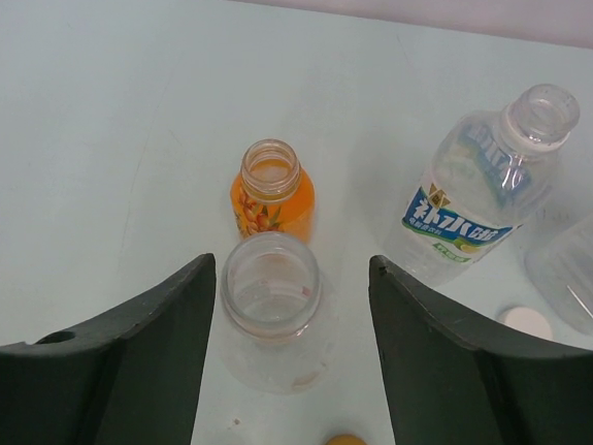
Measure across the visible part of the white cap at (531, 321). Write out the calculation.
Real span ≈ 3.8 cm
Edge pixels: (503, 312), (551, 328)
Span in pixels = √((551 - 503)² + (328 - 312)²) = 51 px
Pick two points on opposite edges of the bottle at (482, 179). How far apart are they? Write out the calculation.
Real span ≈ 6.2 cm
Edge pixels: (436, 153), (536, 209)
Span in pixels = √((536 - 436)² + (209 - 153)²) = 115 px
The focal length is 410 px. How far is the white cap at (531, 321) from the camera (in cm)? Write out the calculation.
Depth = focal length · real span / span in pixels = 410 · 3.8 / 51 = 30.5 cm
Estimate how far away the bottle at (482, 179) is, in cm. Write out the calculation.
Depth = focal length · real span / span in pixels = 410 · 6.2 / 115 = 22.1 cm
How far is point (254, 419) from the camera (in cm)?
29.8
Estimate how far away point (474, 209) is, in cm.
22.3
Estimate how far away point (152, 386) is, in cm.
8.4
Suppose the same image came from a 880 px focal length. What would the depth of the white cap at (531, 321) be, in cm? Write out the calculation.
Depth = focal length · real span / span in pixels = 880 · 3.8 / 51 = 65.6 cm
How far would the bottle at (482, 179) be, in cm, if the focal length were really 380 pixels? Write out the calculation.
Depth = focal length · real span / span in pixels = 380 · 6.2 / 115 = 20.5 cm
